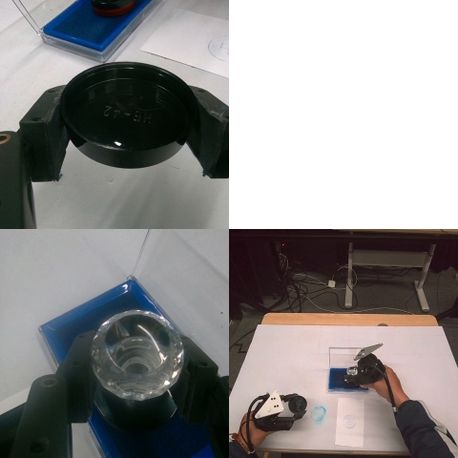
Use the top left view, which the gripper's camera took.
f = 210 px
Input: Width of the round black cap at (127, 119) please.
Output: 2.3 inches
